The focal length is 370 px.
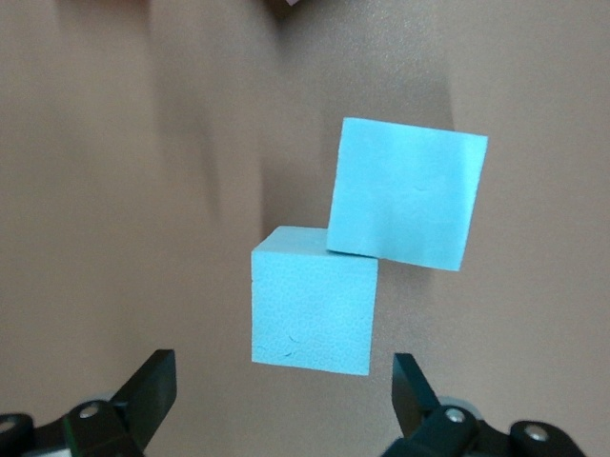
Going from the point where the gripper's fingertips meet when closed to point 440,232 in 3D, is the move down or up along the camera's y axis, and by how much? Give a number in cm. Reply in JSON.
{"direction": "up", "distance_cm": 6.2}

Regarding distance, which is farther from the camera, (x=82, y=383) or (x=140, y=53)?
(x=82, y=383)

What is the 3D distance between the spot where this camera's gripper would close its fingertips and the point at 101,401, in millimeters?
75

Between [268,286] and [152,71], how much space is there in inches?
6.00

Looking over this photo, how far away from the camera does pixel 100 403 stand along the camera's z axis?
11.3cm

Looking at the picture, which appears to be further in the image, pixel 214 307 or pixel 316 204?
pixel 214 307

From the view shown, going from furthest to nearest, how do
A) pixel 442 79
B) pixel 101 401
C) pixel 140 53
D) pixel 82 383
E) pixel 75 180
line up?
pixel 82 383 → pixel 75 180 → pixel 140 53 → pixel 442 79 → pixel 101 401

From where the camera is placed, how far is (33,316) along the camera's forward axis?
10.83 inches

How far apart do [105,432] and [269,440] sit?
0.201 meters

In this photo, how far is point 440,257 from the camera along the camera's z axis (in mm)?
163

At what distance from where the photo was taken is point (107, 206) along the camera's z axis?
24.7 centimetres

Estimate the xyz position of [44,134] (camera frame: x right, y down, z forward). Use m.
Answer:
(-0.174, -0.065, 0.242)

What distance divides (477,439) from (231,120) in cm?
19.8

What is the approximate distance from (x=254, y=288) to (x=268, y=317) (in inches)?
0.64

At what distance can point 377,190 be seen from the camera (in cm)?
16.1

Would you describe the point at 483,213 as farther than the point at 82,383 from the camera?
No

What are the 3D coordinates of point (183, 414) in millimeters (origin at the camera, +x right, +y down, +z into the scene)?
(-93, 137, 275)

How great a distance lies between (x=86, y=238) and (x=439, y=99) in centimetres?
24.5

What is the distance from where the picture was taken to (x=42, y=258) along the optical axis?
26.3 centimetres

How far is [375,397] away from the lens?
0.817ft

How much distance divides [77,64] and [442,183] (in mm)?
230

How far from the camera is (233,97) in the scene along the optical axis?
0.219m

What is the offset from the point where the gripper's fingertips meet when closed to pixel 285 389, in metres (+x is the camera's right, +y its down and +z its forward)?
(-0.005, 0.048, 0.093)

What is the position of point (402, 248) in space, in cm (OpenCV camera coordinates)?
(4.2, 0.7, 16.5)

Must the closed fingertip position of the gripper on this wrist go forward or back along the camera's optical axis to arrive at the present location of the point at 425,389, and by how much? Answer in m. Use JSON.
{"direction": "back", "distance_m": 0.046}

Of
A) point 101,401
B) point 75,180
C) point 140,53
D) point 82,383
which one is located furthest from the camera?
point 82,383

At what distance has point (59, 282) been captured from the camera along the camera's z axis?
0.265 m
